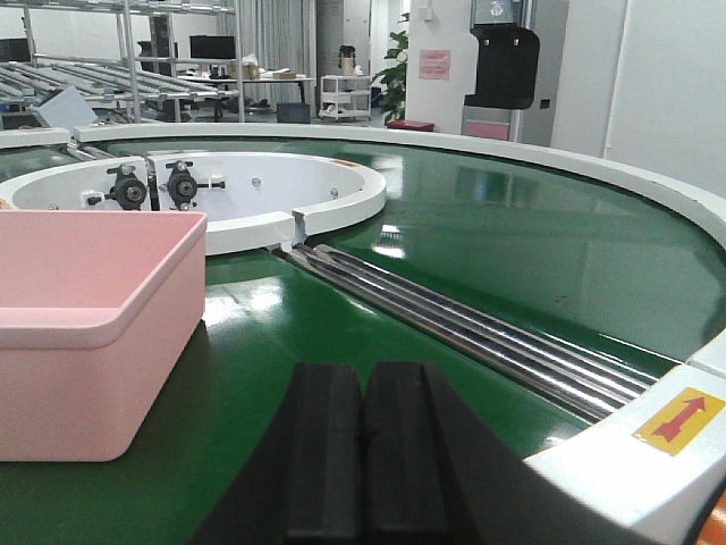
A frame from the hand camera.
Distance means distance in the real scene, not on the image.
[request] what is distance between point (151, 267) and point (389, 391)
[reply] 498 millimetres.
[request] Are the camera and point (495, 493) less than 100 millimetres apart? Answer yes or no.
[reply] Yes.
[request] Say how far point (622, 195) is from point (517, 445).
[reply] 797 millimetres.
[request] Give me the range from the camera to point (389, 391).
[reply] 106 millimetres.
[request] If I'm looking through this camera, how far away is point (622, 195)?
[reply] 1045 millimetres.
